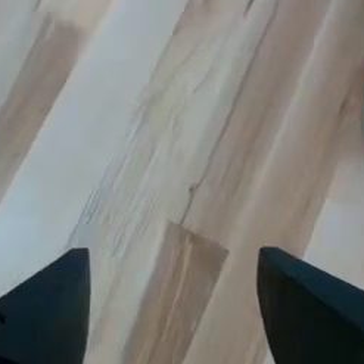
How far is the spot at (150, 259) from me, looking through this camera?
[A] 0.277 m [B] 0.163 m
A
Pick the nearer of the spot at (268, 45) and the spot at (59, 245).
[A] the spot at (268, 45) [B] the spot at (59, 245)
B
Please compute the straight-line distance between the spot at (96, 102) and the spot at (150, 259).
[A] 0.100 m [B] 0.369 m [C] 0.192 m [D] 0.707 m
A
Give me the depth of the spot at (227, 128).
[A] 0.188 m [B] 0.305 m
B
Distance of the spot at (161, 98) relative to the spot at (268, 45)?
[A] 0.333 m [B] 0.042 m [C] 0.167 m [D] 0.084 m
D
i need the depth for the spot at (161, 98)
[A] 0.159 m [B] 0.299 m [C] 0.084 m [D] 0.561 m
B
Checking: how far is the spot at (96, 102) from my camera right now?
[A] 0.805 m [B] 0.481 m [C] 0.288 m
C
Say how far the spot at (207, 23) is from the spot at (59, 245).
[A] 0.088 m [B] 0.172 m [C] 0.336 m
B
